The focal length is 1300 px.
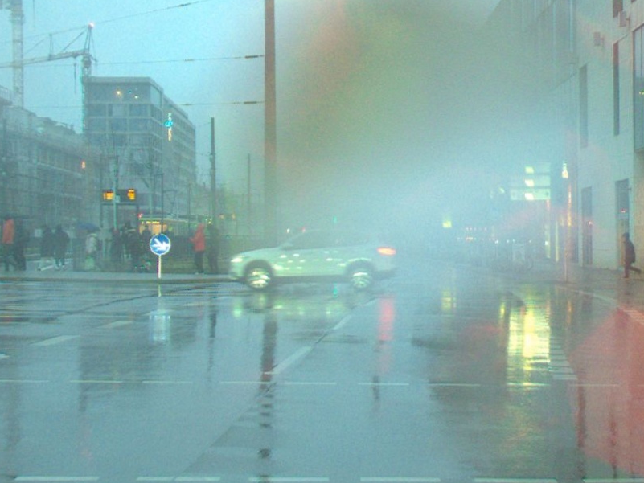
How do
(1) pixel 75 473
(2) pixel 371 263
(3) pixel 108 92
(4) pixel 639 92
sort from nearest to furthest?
(1) pixel 75 473
(2) pixel 371 263
(3) pixel 108 92
(4) pixel 639 92

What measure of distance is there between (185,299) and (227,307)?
4.26 feet

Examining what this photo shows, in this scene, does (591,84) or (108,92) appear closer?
(108,92)

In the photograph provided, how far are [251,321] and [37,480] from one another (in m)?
32.2

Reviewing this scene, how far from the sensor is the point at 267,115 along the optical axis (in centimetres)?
4576

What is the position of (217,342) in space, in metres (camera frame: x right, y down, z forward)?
(-3.13, 2.90, 39.48)

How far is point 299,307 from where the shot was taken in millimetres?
34030

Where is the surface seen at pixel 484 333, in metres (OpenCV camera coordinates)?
(7.11, 3.86, 56.56)

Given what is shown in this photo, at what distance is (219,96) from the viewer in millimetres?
39705

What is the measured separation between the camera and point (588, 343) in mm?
55803

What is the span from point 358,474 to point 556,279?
161 ft

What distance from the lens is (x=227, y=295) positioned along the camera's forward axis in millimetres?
40045

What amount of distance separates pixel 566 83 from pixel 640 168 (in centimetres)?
699

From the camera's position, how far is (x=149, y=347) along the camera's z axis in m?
39.6

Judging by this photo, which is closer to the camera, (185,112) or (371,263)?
(371,263)

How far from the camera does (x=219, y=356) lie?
39.8 metres

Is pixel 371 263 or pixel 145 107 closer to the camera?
pixel 371 263

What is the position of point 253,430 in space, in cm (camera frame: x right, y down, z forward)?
(-51, 135, 986)

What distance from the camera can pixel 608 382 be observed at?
55.3 m

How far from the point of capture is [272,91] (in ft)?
150

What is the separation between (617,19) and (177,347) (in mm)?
24425

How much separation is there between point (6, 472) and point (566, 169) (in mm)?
49836

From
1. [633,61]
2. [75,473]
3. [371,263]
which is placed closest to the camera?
[75,473]
